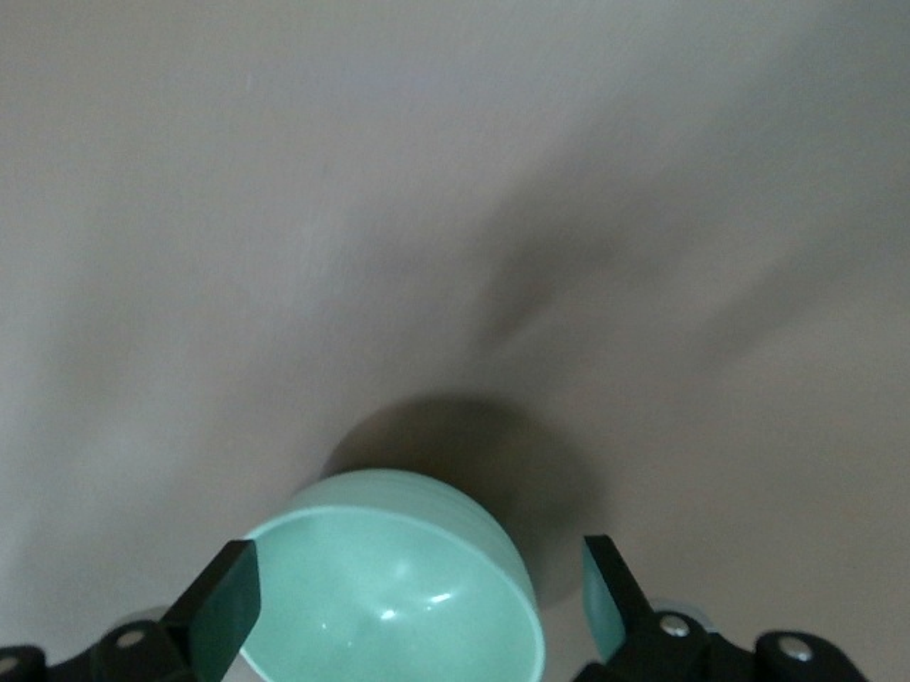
fingertip-to-green bowl at (390, 590) lateral offset - 2.1 cm to the left
forward distance from the fingertips along the gripper's axis to the green bowl at (390, 590) - 9.0 cm
Wrist image vertical direction from the gripper's centerline for the green bowl at (390, 590) - Down
